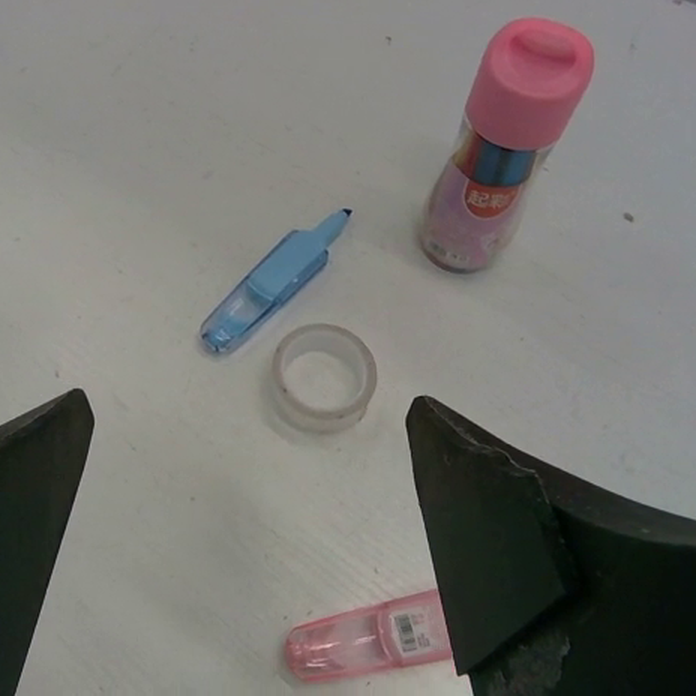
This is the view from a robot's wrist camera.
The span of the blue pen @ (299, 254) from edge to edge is 25 mm.
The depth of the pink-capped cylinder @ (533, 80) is 221 mm.
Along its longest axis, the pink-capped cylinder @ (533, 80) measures 130 mm.
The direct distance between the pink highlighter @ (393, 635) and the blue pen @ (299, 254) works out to 188 mm.
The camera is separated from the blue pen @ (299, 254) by 317 mm.
